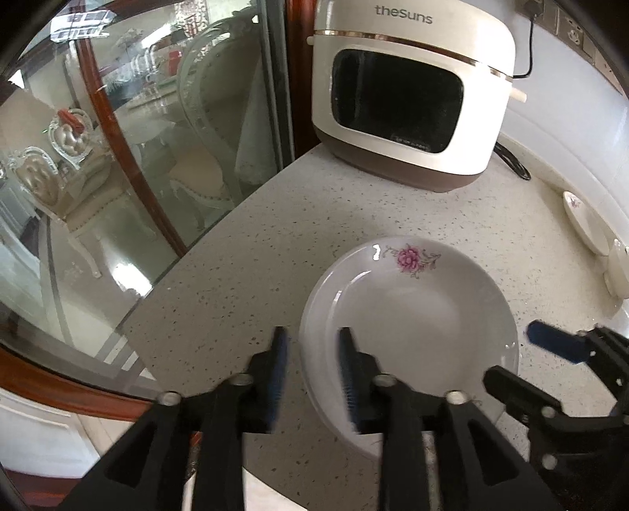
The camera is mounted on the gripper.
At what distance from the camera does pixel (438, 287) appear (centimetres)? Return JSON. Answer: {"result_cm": 14.9}
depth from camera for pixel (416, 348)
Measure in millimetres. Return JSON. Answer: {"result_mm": 138}
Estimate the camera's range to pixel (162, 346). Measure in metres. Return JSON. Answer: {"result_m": 0.144}
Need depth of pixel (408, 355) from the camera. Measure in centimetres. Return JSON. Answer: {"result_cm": 13.7}
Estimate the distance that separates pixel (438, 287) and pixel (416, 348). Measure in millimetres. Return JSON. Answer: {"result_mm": 45}
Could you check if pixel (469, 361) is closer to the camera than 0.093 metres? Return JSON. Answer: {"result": false}
